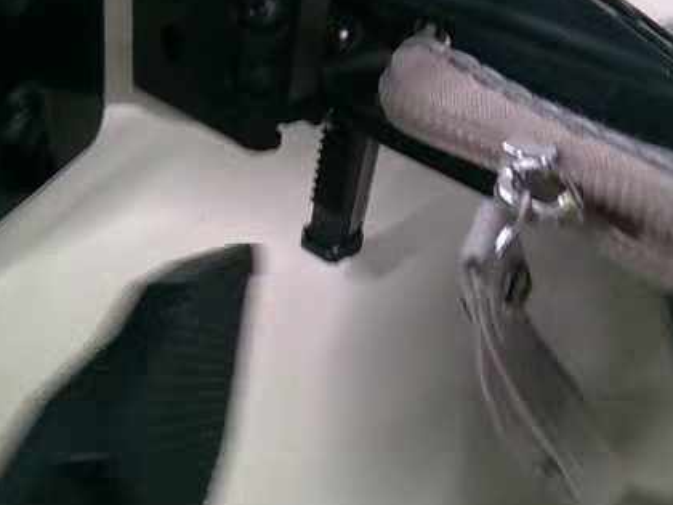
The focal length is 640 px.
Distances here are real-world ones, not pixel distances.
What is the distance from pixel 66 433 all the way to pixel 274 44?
56mm

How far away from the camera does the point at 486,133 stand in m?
0.078

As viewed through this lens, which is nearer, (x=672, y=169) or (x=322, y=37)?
(x=672, y=169)

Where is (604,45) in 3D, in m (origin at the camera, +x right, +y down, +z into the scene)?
(0.037, -0.028, 0.082)

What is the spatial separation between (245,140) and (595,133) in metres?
0.051

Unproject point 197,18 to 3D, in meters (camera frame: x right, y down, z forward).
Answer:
(-0.019, -0.033, 0.089)

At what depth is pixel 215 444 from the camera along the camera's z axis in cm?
8.2

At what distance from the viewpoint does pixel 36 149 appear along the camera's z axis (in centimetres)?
8.4

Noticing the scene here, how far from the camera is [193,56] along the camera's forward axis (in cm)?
9.3

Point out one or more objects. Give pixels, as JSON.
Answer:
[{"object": "pale pull strap", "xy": [531, 388]}]

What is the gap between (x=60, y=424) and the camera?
0.206ft

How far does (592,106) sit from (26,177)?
7.6cm

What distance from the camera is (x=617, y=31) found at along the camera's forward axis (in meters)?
0.081

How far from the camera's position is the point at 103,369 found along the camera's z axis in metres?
0.068

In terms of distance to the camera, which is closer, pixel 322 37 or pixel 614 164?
pixel 614 164

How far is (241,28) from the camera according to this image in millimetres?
87
